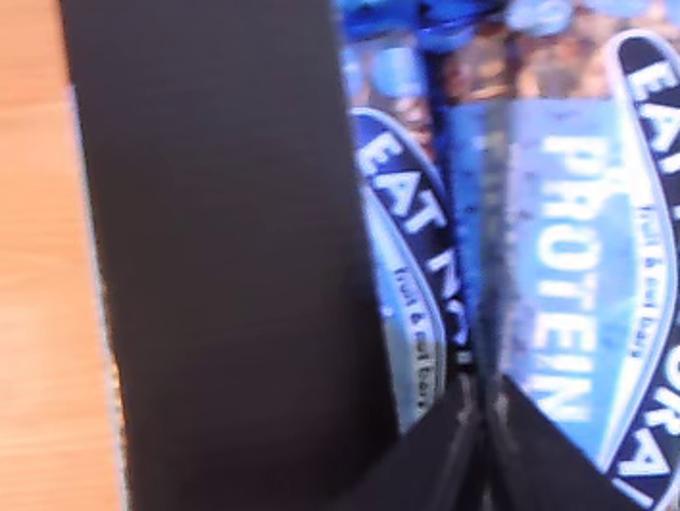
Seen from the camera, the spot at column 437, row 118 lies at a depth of 7 inches.
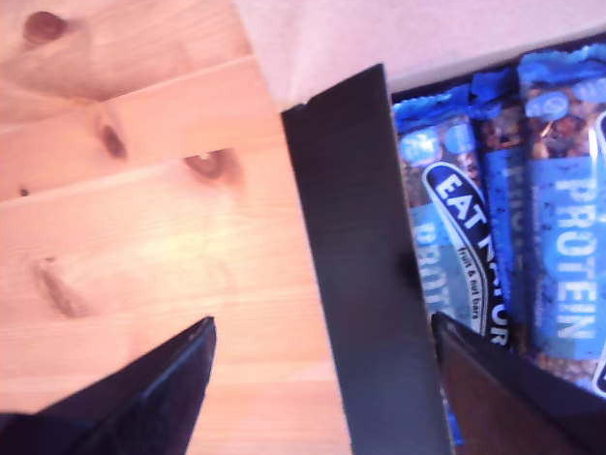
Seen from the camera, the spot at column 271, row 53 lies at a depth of 6 inches.
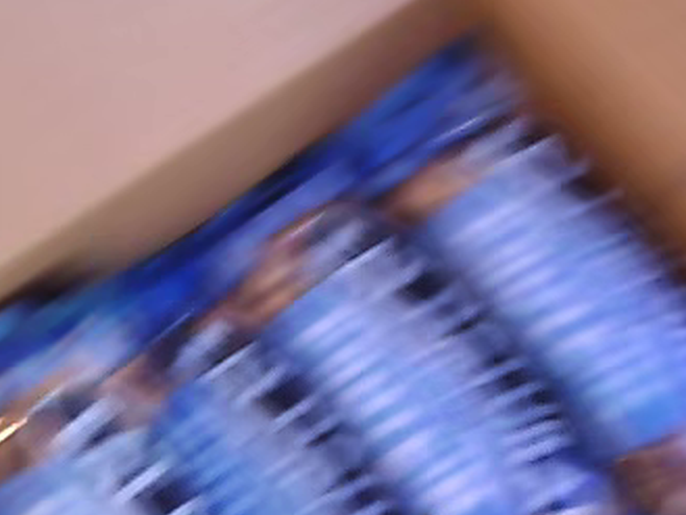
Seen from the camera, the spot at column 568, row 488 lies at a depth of 8 inches.
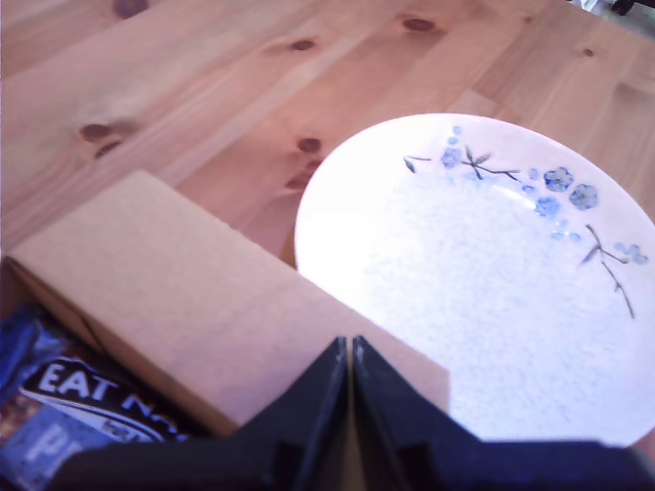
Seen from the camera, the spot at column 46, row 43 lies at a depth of 12 inches.
